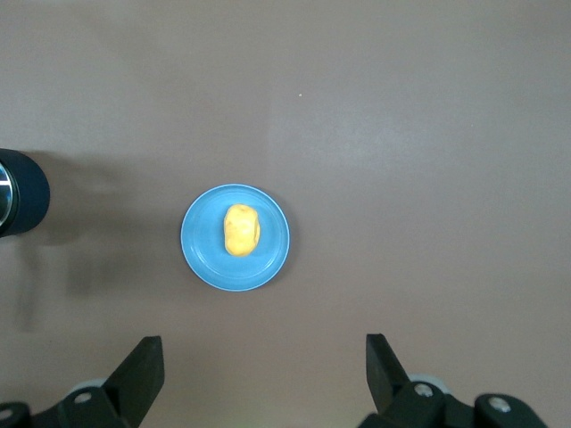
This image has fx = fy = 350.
1. Is the yellow potato within 1.6 inches of the gripper's line of approach? True or false?
false
2. Tell me how much farther the gripper must advance to line up with the yellow potato. (Unit: inches)
17.3 inches
